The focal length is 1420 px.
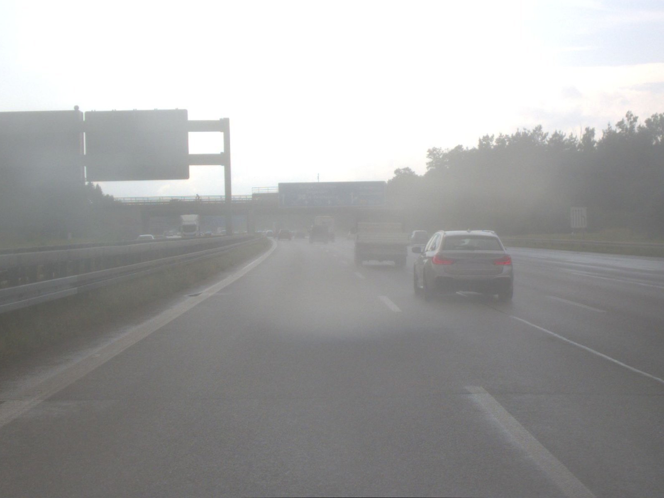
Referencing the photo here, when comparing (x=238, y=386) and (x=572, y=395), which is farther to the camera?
(x=238, y=386)

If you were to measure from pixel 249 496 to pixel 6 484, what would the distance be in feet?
4.87

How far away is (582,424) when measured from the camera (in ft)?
35.9

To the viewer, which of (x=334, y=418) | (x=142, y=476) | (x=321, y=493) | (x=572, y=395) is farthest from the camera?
(x=572, y=395)

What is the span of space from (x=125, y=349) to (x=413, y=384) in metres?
4.83

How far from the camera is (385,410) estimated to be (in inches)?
464

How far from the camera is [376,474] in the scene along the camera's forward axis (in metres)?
8.70

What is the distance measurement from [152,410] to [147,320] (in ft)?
37.3

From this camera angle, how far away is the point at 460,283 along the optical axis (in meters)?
27.6

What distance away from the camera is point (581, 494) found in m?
8.09

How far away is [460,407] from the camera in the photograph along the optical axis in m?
12.1

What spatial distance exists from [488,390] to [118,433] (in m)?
4.03

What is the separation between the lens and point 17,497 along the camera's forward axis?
7.98m

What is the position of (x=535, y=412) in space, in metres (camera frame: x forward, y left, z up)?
(11.62, -1.67, -1.33)

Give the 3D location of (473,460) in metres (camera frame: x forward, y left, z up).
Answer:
(9.25, -0.92, -1.37)

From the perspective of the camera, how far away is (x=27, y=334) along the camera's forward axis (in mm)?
16929

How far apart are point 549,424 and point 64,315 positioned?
11.3m

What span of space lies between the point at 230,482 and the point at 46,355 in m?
8.63

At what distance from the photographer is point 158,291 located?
29429mm

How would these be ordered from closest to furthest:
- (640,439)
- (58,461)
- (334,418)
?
(58,461), (640,439), (334,418)

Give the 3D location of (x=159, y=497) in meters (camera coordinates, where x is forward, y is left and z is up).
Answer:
(8.01, 0.97, -1.39)

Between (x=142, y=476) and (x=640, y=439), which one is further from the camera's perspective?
(x=640, y=439)

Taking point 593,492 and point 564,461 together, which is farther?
point 564,461
